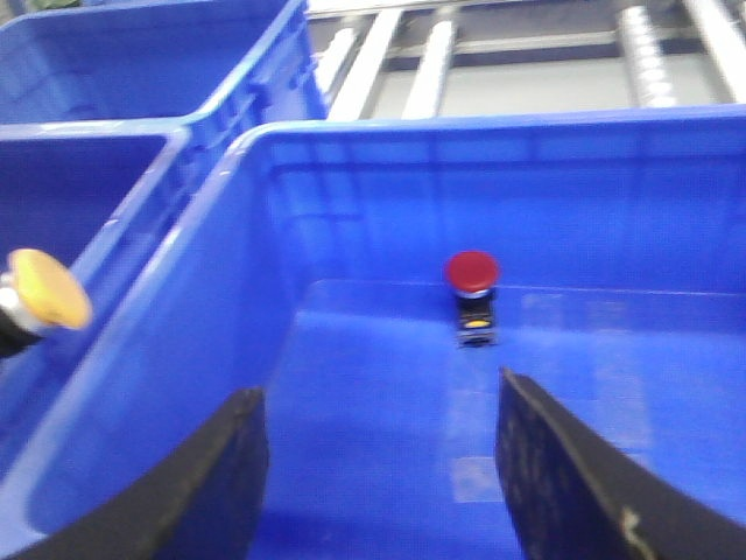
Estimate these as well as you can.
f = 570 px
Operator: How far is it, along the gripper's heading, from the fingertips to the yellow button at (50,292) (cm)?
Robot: 13.0
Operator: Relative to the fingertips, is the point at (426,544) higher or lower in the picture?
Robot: Lower
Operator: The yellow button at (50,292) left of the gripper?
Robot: Yes
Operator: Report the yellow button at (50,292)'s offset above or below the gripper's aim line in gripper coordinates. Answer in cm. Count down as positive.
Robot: 2.5
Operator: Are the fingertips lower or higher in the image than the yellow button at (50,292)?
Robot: Lower
